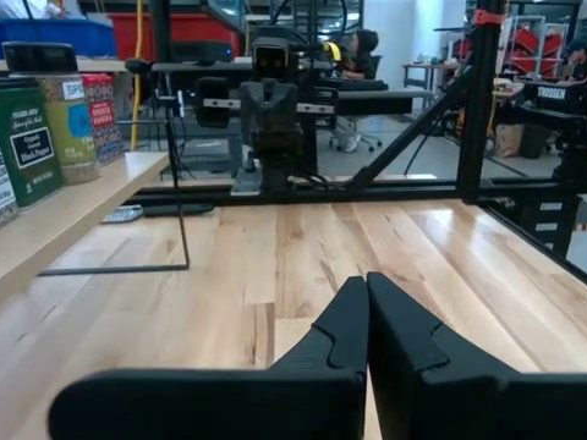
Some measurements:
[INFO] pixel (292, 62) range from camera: 21.4 inches
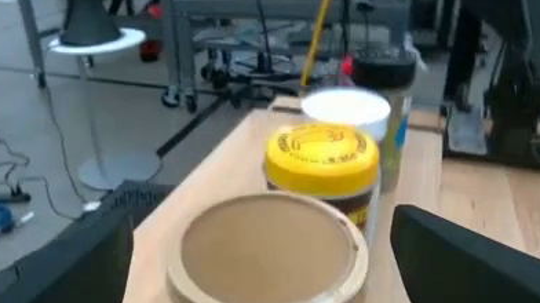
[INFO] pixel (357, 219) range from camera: 7.6 inches
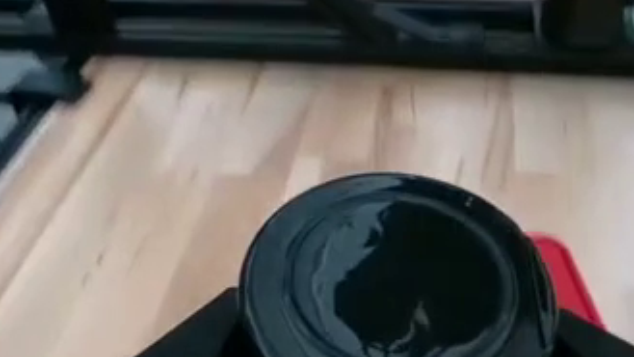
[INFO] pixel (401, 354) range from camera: 3.0 inches
